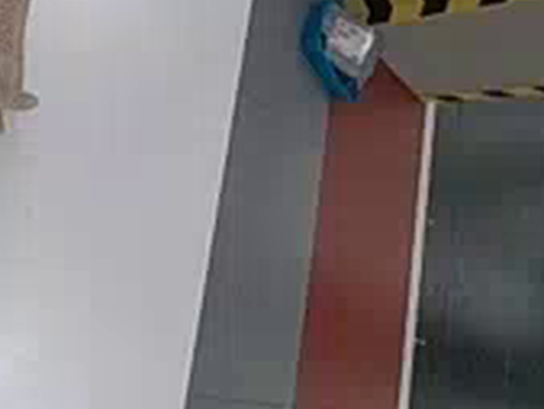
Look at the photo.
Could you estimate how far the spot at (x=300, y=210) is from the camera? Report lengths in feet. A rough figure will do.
7 ft
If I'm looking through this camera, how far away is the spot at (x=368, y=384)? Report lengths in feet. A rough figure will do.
9 ft
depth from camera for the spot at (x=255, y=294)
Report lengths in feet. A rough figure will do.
7 ft
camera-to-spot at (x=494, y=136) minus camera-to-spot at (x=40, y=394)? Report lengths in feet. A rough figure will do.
12 ft
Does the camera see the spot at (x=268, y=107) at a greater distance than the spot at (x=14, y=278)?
Yes
